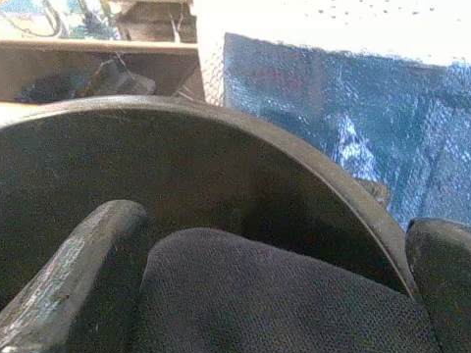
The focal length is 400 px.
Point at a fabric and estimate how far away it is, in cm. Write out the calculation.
Pixel: (255, 329)
Edges: (136, 325), (429, 325)
Size in pixels = 429 − 136 = 293 px
Actual size ≈ 6.7 cm
Depth = focal length × actual size / size in pixels = 400 × 6.7 / 293 = 9.1 cm
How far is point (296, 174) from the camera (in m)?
0.159
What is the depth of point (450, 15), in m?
0.202
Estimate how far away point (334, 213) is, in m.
0.143
